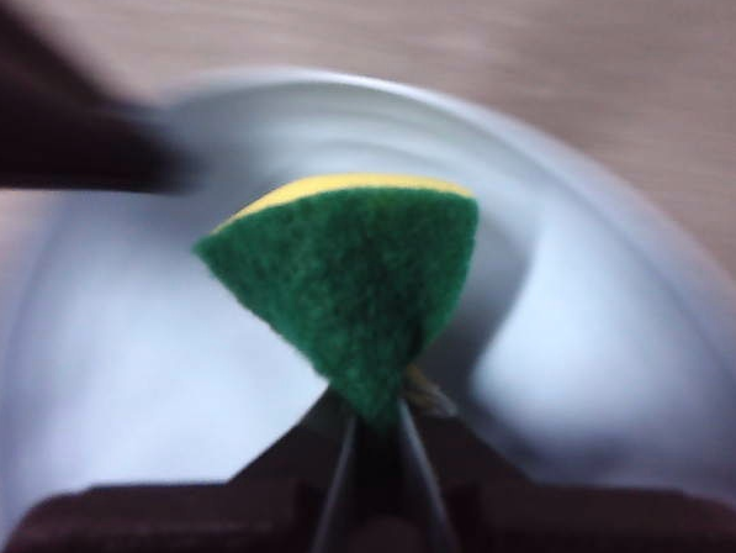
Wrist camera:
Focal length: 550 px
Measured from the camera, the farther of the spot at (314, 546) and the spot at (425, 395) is the spot at (425, 395).
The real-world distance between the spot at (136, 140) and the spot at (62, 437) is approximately 0.143 m.
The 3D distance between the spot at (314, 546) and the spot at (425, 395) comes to 0.046 m.
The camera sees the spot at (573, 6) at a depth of 0.378 m.
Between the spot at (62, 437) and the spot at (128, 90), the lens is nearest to the spot at (62, 437).
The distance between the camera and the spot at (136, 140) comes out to 0.142 m.
